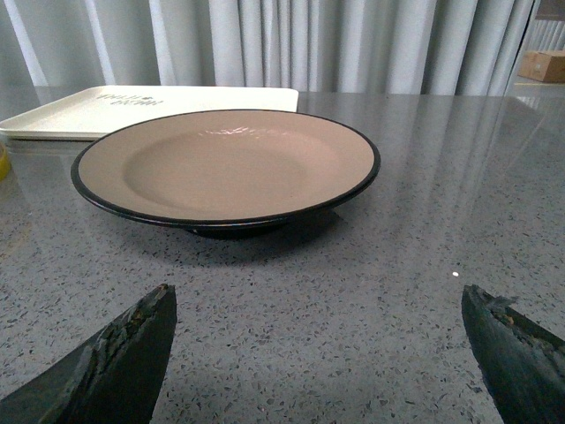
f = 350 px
Q: how far do I still have to push forward to be even with the plate seen at [224, 171]
Use a full sentence.
A: Moving straight along its axis, the tool tip reaches the level of the plate seen at [224, 171] after 21.0 cm.
Q: Check whether the end effector's approach axis comes within 4 cm of the plate seen at [224, 171].
A: no
